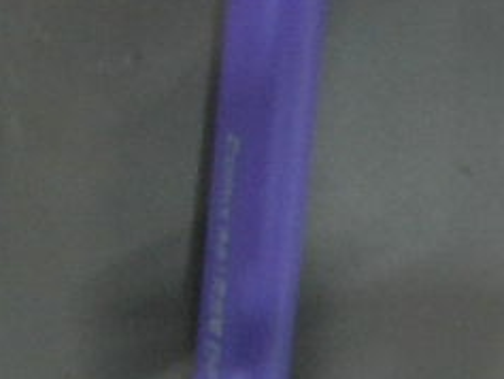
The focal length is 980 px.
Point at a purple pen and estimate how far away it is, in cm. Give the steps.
Location: (260, 203)
Opposite edges: (211, 146), (311, 155)
Size in pixels = √((311 - 211)² + (155 - 146)²) = 100 px
Actual size ≈ 1.6 cm
Depth = focal length × actual size / size in pixels = 980 × 1.6 / 100 = 15.7 cm
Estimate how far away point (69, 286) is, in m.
0.170
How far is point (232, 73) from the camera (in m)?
0.159
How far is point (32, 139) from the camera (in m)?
0.164
